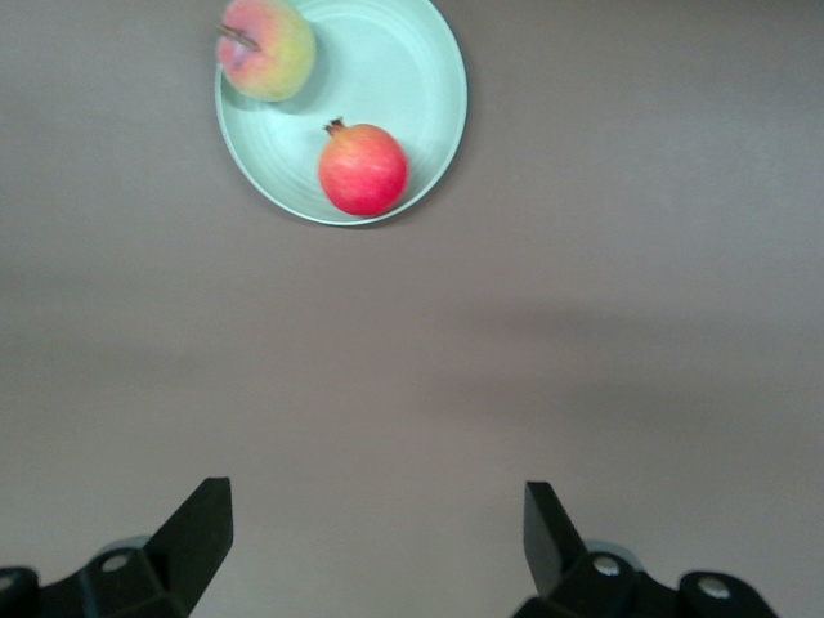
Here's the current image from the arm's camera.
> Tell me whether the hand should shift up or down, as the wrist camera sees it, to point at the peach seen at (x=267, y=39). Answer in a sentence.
I'd say up.
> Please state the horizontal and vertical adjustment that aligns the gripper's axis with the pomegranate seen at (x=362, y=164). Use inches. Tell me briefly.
1.2in left and 6.0in up in the gripper frame.
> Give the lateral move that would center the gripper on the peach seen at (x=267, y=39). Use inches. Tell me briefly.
Best guess: 4.2in left.
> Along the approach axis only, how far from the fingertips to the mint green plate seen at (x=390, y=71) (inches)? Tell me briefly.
Approx. 13.2in.
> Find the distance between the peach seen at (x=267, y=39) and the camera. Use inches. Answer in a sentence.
I'd estimate 15.7in.
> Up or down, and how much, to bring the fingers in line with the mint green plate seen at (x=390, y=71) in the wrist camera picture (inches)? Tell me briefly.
Should be 9.8in up.
